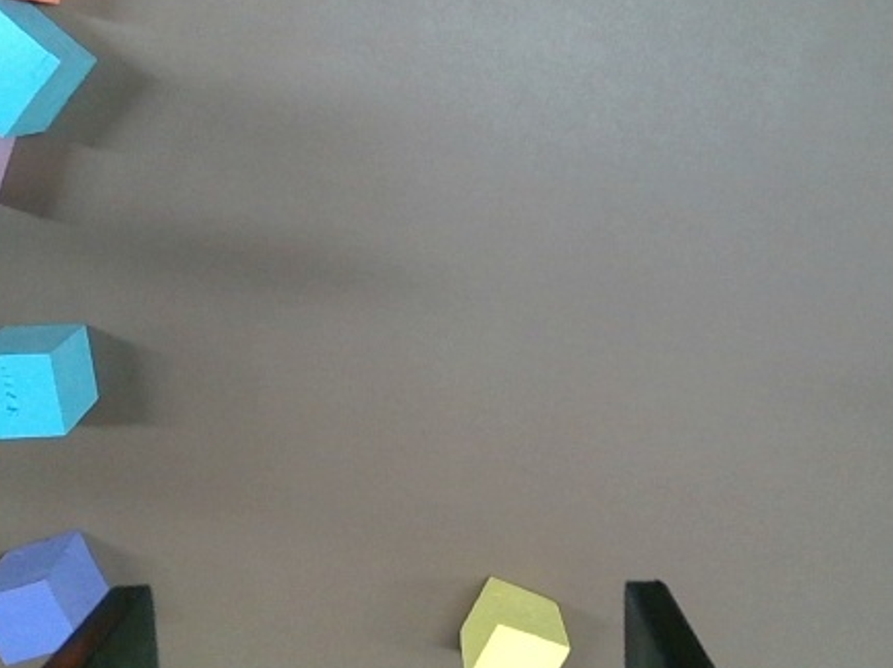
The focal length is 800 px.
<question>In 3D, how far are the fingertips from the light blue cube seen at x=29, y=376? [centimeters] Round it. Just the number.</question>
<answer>44</answer>
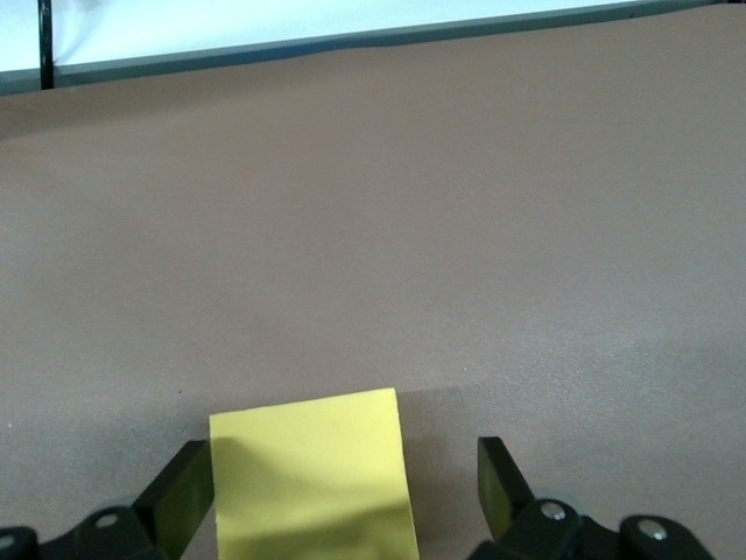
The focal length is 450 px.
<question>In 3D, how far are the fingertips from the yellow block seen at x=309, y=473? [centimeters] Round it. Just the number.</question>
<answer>2</answer>
